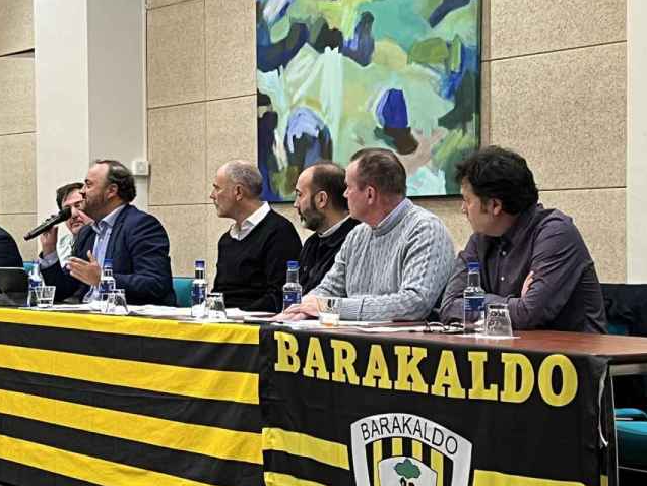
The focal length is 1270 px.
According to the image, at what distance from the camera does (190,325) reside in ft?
12.5

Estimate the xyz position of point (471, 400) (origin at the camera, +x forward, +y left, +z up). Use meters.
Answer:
(2.96, -0.34, -0.37)

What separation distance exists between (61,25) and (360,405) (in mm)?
5417

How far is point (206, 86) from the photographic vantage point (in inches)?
295

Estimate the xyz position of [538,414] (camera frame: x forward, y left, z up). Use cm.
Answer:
(282, -48, -38)

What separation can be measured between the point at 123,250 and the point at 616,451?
3149mm

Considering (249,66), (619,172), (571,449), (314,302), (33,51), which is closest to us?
(571,449)

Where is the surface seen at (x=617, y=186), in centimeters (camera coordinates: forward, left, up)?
(518, -119, 23)

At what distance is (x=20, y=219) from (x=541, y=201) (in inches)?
191

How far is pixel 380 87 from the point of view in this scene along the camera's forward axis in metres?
6.19

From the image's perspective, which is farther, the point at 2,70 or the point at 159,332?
the point at 2,70

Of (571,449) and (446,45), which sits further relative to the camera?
(446,45)

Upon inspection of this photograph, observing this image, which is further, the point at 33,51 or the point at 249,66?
the point at 33,51

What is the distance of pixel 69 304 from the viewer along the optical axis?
16.6 ft

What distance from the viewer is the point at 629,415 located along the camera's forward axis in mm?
3771

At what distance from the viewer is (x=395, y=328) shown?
11.6 ft

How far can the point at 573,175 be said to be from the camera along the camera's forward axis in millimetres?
5364

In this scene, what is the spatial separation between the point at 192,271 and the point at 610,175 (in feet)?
10.1

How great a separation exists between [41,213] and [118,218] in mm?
2941

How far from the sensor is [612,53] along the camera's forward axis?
520 centimetres

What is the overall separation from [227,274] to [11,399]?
111 centimetres

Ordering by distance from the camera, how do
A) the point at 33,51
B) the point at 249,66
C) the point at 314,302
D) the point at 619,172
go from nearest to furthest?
1. the point at 314,302
2. the point at 619,172
3. the point at 249,66
4. the point at 33,51

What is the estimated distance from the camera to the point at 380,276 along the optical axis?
13.9 ft
